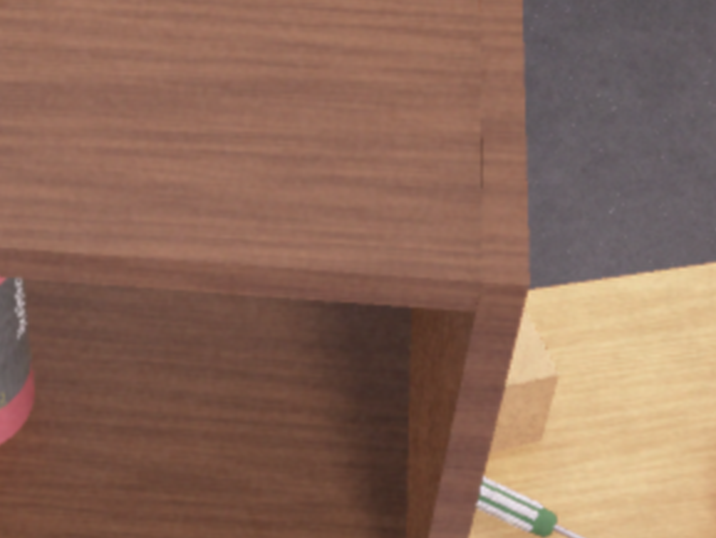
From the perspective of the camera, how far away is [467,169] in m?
0.388

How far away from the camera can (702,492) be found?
106.4 centimetres

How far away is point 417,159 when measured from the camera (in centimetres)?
38.9

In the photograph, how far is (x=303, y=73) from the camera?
1.323 ft

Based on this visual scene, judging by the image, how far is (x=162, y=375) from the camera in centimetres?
53.0

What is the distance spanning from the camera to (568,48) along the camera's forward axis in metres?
2.338

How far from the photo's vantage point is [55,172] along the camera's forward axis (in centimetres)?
38.0
